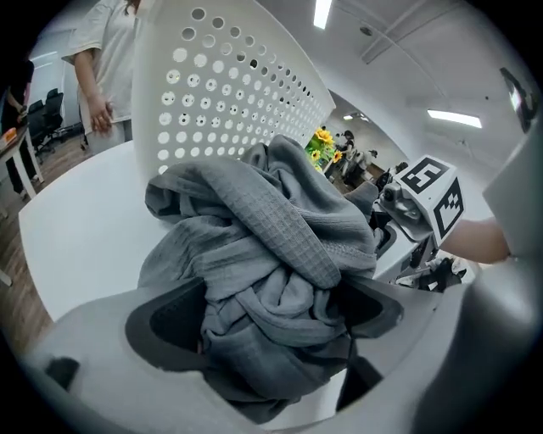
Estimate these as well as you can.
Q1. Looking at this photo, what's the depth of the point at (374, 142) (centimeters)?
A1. Roughly 321.5 centimeters

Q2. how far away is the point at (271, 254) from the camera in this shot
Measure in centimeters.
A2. Roughly 7.2 centimeters

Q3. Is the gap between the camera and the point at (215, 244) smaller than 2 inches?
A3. No

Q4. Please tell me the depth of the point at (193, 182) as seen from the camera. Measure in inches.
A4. Roughly 3.0 inches

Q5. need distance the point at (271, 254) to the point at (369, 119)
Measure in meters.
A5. Roughly 4.544 meters

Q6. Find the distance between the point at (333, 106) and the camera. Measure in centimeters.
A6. Roughly 20.7 centimeters

